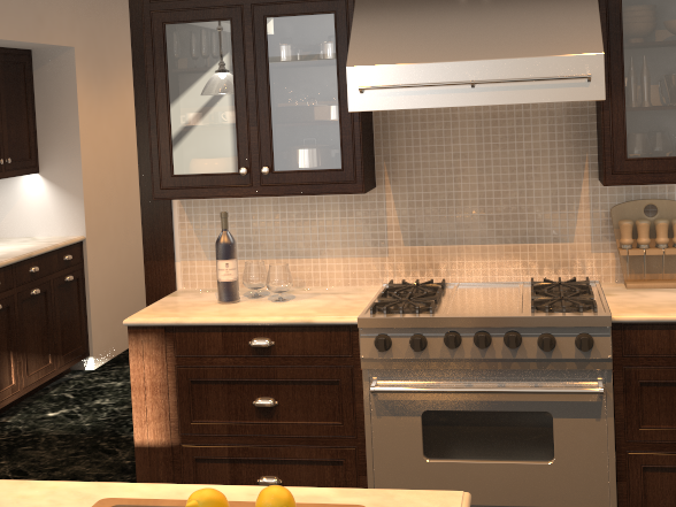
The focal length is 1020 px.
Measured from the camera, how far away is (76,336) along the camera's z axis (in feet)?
22.1

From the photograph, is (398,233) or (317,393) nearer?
(317,393)

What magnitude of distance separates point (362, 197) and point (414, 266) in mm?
371

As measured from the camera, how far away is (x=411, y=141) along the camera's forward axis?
431 centimetres

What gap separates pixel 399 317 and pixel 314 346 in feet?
1.21

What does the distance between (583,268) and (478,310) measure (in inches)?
27.0

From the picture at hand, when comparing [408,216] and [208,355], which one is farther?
[408,216]

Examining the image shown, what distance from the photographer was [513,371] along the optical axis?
375 cm

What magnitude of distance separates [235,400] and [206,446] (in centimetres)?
22

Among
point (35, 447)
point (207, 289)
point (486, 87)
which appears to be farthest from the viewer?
point (35, 447)

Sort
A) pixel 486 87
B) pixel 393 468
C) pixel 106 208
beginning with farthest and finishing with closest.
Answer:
1. pixel 106 208
2. pixel 393 468
3. pixel 486 87

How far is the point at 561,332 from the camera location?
3.66 metres

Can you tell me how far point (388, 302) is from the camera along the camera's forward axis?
154 inches

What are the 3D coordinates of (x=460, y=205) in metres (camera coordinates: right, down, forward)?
(0.52, -0.21, 4.32)

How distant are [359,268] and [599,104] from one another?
1243 mm

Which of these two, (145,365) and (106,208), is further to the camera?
(106,208)

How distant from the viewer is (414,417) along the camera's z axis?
385 centimetres

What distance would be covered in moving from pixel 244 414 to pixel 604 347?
138cm

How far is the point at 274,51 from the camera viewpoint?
4066mm

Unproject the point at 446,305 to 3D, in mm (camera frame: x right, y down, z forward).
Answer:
(416, 195, 3922)

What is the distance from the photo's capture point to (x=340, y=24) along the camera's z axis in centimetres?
399

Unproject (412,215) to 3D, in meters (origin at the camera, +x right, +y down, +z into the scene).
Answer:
(0.32, -0.16, 4.36)

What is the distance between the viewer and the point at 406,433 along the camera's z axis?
12.7 feet
